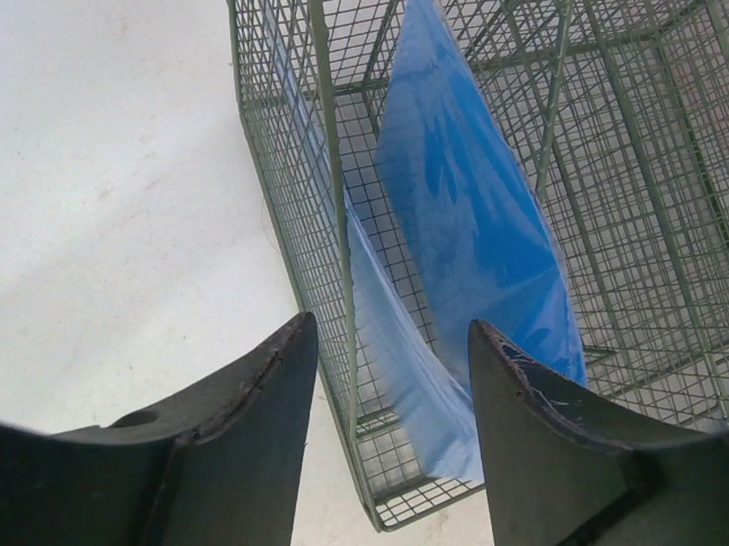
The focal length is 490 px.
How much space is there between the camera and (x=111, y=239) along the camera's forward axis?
33.4 cm

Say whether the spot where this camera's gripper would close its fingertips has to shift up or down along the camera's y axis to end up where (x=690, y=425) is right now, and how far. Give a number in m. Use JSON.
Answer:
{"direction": "down", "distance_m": 0.115}

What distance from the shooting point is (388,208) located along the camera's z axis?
0.371 metres

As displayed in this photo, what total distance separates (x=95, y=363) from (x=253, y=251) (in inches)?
4.84

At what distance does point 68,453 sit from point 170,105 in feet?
1.166

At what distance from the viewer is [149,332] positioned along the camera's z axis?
33.2cm

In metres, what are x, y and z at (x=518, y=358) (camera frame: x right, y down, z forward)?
(0.035, 0.019, 0.107)

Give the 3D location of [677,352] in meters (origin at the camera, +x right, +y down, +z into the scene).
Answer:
(0.276, 0.070, 0.412)

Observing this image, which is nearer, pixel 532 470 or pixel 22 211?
pixel 532 470

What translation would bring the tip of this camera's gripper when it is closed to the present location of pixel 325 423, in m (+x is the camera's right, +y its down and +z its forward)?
(-0.035, 0.088, 0.197)

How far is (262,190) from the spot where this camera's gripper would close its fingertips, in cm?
23.5

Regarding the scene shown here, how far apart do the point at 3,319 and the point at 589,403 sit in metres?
0.353

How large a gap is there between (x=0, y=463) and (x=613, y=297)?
1.449ft

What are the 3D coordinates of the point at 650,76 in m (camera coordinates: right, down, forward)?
(0.272, -0.186, 0.445)

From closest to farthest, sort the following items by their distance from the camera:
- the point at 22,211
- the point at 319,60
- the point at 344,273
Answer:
the point at 319,60 → the point at 344,273 → the point at 22,211

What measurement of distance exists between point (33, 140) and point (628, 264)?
1.519 ft

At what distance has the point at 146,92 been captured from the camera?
351 mm

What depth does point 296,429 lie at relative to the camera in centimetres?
12.2

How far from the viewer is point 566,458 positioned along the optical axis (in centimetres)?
6.2

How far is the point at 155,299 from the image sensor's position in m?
0.335

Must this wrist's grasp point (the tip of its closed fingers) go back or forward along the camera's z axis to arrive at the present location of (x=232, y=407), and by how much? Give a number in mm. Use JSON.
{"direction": "back", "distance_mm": 64}

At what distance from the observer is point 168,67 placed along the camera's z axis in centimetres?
35.7

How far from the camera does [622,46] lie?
17.37 inches

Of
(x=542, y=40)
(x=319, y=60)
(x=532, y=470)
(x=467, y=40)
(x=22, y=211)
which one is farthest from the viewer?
(x=542, y=40)

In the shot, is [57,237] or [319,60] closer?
[319,60]

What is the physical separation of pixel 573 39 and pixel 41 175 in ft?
1.440
